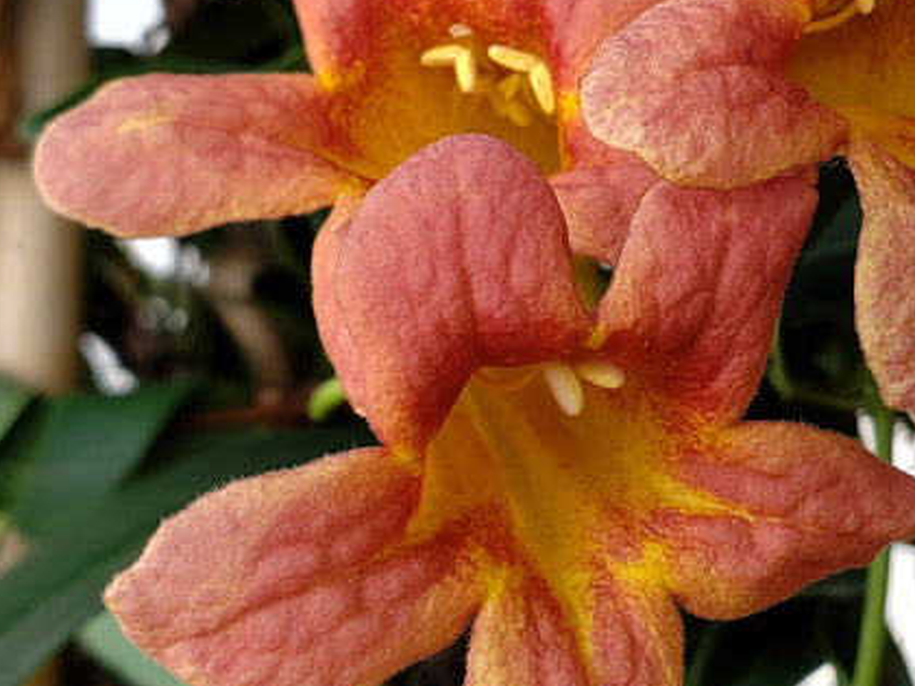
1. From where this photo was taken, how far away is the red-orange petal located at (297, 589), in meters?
approx. 0.155 meters
